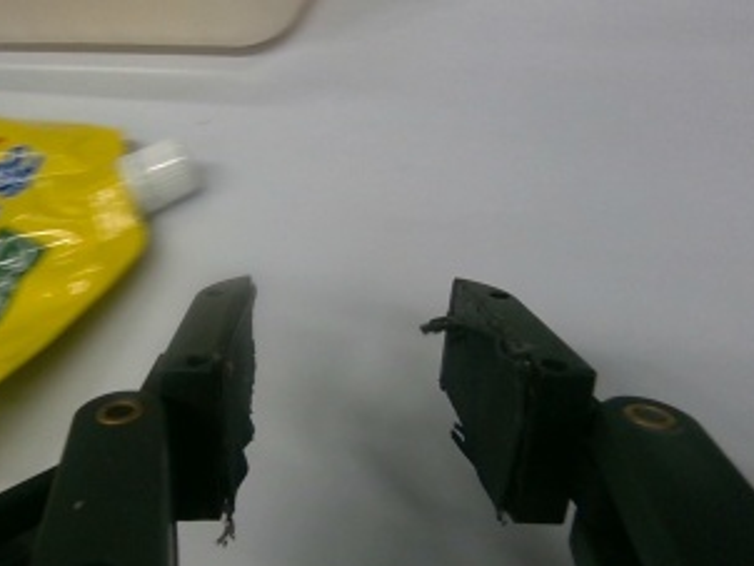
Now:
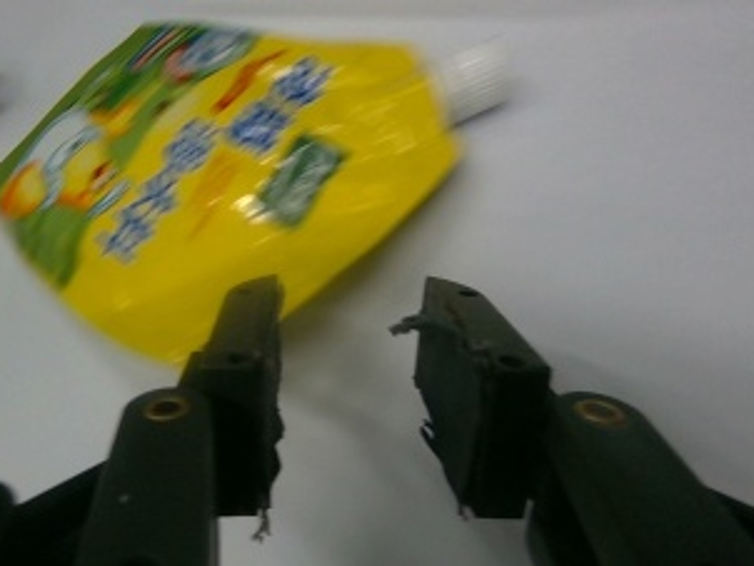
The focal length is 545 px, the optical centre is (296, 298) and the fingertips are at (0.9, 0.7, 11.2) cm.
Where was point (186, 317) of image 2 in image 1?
out of view
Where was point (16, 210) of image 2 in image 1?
out of view
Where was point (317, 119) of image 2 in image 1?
[22, 210]
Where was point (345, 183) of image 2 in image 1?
[43, 276]
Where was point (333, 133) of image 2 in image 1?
[36, 225]
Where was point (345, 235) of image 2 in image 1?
[38, 330]
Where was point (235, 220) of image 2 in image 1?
out of view
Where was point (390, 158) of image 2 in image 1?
[88, 248]
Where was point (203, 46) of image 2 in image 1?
out of view
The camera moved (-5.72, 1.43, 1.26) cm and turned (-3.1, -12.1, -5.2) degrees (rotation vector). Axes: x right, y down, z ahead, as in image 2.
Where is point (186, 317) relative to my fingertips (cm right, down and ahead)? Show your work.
Same point in image 1: out of view, so can't triangulate
Estimated depth ≈ 16.8 cm
Right of the camera = (x - centre x) × depth / focal length = (186 - 296) × 16.8 / 545 = -3.4 cm
Down from the camera = (y - centre y) × depth / focal length = (317 - 298) × 16.8 / 545 = 0.6 cm
Offset = (right, down, depth) - fingertips = (-3.4, 0.6, 16.8) - (0.9, 0.7, 11.2) = (-4.3, -0.1, 5.6) cm
Between the fingers? no
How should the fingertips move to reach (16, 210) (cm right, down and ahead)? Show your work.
Same point in image 1: out of view, so can't triangulate
Estimated depth ≈ 22.6 cm
Right of the camera = (x - centre x) × depth / focal length = (16 - 296) × 22.6 / 545 = -11.6 cm
Down from the camera = (y - centre y) × depth / focal length = (210 - 298) × 22.6 / 545 = -3.6 cm
Offset = (right, down, depth) - fingertips = (-11.6, -3.6, 22.6) - (0.9, 0.7, 11.2) = (-12.5, -4.3, 11.4) cm
Between the fingers? no
